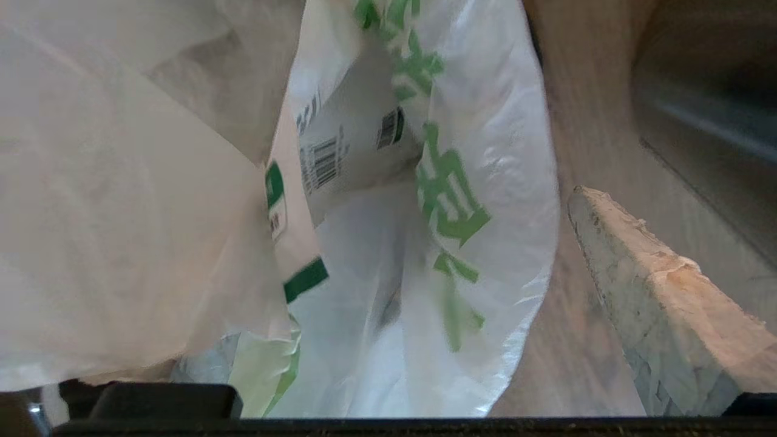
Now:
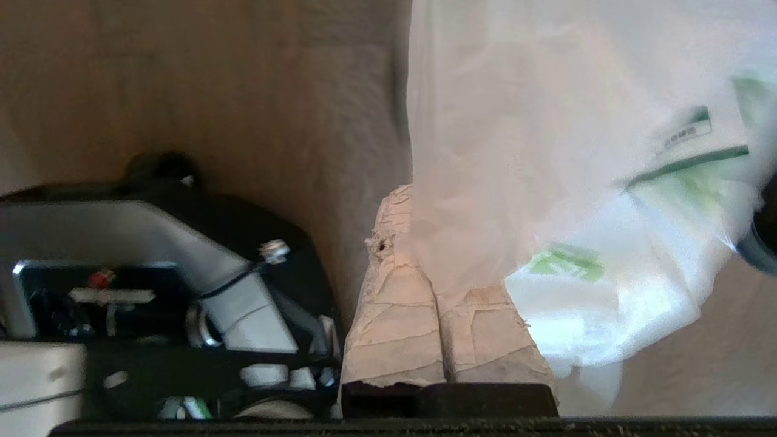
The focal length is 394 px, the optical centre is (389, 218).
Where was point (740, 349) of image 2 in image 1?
out of view
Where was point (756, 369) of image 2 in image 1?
out of view
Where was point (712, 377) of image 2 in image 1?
out of view
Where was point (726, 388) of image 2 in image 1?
out of view
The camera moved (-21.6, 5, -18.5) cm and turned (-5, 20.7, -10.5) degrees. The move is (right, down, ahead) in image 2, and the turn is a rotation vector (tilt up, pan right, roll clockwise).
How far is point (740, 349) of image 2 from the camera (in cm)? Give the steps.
In image 1: out of view, so can't triangulate
Estimated depth ≈ 76.9 cm
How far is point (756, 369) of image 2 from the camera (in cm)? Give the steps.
In image 1: out of view, so can't triangulate
Estimated depth ≈ 78.7 cm
